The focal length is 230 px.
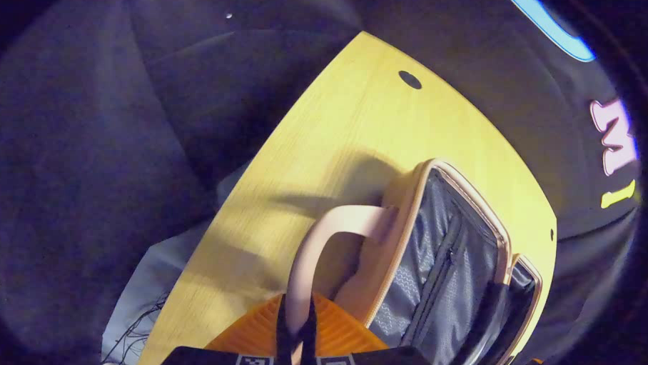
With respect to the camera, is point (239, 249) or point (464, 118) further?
point (464, 118)

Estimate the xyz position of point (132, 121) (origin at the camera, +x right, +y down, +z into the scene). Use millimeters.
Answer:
(-286, -114, 245)

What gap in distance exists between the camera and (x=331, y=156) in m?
0.267

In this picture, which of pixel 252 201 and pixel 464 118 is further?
pixel 464 118

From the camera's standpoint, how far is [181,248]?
610mm

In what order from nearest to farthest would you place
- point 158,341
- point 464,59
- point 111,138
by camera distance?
1. point 158,341
2. point 111,138
3. point 464,59

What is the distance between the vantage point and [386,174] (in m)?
0.286

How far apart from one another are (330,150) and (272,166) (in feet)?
0.248

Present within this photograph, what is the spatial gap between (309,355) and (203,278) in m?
0.147

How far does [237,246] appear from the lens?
0.624 ft

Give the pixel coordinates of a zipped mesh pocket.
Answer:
(442, 268)

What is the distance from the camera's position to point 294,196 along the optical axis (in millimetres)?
230

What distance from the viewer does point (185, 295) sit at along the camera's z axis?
0.500 feet

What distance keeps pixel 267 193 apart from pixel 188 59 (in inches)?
11.21

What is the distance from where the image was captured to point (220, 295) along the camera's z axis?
0.543 feet

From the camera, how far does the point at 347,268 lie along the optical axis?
0.684ft

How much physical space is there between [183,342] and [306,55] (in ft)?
1.932

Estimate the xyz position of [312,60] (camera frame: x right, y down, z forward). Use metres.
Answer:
(-0.019, -0.322, 0.460)
